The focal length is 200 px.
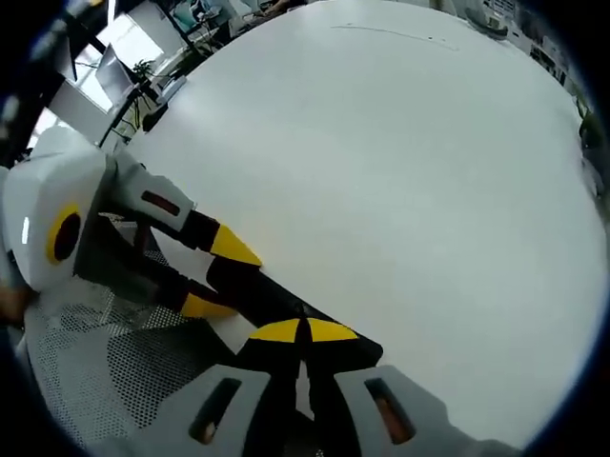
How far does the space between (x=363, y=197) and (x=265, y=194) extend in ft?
0.286

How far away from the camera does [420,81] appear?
0.570 ft

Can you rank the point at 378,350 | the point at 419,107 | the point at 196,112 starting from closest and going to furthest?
the point at 378,350, the point at 419,107, the point at 196,112

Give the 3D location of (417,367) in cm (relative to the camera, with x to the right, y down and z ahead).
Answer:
(8.3, 10.0, 10.2)

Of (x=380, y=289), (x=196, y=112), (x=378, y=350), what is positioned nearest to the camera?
(x=378, y=350)

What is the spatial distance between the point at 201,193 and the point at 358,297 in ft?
0.646

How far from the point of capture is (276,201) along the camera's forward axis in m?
0.175

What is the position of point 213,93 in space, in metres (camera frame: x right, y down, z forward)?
(-0.178, -0.271, 0.304)

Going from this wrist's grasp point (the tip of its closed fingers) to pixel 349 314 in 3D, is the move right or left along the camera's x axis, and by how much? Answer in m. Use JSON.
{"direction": "right", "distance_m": 0.021}

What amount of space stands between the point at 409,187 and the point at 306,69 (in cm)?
24.9

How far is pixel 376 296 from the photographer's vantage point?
129mm

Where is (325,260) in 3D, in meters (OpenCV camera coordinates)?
(0.016, 0.023, 0.147)

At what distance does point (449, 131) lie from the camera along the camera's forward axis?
0.145 m

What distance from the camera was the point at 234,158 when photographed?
21.0cm

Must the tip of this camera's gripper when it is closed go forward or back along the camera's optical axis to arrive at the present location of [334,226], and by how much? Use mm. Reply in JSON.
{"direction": "forward", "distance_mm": 25}

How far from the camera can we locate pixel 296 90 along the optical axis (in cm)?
22.2

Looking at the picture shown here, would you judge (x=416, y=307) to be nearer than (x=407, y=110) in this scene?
Yes

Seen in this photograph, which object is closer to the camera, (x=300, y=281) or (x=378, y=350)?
(x=378, y=350)

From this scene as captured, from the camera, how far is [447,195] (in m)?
0.132

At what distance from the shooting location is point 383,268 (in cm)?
13.3

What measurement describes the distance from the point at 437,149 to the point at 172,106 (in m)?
0.591

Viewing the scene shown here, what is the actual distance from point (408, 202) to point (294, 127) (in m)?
0.141

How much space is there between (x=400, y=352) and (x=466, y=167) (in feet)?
0.544

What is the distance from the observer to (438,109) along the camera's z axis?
15.5 centimetres

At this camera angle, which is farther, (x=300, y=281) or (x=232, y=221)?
(x=232, y=221)

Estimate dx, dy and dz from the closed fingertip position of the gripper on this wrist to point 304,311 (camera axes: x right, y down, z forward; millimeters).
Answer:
(-11, 2, 5)

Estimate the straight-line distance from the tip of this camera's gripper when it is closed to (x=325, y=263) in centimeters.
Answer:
3.6
